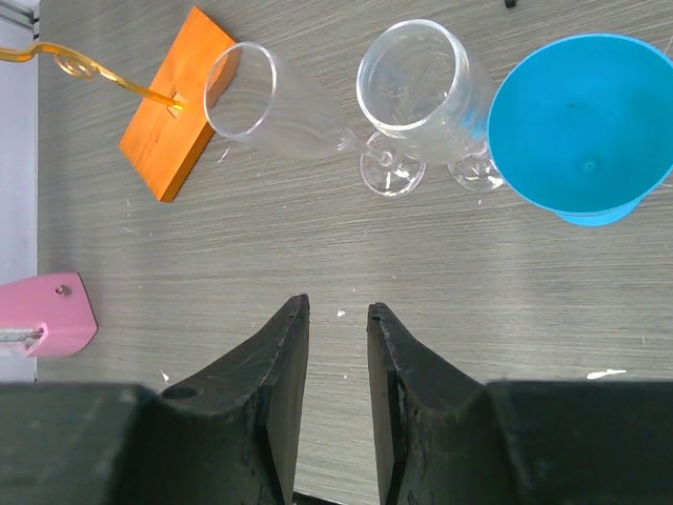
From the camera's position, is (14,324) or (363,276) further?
(14,324)

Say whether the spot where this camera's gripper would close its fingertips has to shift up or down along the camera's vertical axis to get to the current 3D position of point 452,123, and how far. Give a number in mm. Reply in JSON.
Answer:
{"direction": "up", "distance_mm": 86}

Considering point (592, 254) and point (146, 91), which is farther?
point (146, 91)

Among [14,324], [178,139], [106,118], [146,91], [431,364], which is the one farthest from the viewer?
[106,118]

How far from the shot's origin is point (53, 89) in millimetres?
754

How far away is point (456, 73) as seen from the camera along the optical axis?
0.22 metres

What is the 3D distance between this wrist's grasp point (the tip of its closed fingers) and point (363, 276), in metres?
0.30

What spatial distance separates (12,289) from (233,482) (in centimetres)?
70.0

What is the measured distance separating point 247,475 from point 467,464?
3.2 cm

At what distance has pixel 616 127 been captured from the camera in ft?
0.88

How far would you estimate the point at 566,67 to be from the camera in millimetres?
230

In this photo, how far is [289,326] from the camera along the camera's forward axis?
11.3 cm

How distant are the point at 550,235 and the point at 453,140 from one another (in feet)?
0.51

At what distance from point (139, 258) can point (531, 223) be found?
50.0 cm

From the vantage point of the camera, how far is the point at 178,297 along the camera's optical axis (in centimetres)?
58.0

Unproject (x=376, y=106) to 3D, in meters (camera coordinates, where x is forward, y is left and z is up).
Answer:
(0.250, -0.022, 0.080)

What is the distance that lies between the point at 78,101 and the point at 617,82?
2.449 ft

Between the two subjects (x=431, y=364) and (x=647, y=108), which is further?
(x=647, y=108)

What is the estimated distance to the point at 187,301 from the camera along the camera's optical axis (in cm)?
57.1

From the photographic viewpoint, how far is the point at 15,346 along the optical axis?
24.75 inches

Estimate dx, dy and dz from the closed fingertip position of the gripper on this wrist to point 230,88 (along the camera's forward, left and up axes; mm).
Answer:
(120, 62, 114)

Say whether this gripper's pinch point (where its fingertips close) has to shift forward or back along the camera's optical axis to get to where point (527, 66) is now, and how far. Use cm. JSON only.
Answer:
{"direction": "forward", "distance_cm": 7.2}

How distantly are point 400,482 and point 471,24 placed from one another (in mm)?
415

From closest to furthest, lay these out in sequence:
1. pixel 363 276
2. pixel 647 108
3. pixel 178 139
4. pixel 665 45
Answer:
pixel 647 108
pixel 665 45
pixel 363 276
pixel 178 139

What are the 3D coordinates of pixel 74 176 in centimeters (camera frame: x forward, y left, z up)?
(71.2, 40.9, 11.9)

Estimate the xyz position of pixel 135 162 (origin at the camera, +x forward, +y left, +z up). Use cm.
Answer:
(60.2, 26.5, 11.8)

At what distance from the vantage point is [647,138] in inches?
8.96
